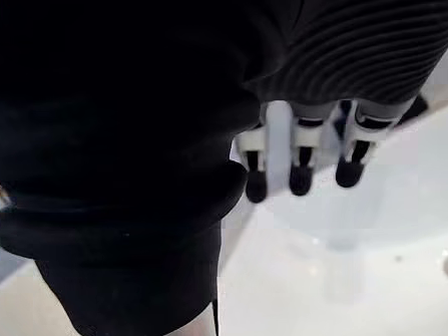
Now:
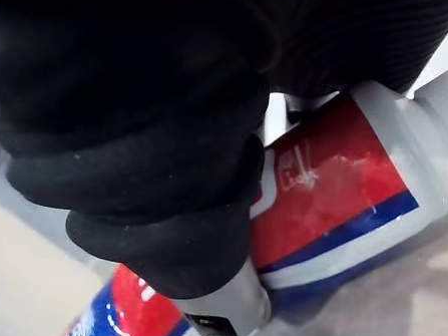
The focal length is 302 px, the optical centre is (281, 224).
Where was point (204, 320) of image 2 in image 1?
on the gripper
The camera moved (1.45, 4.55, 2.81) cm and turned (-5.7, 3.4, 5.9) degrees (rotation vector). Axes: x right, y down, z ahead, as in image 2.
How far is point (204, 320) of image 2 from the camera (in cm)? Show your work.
Same point in image 1: it moves with the camera, so can't triangulate
Estimated depth ≈ 8.3 cm
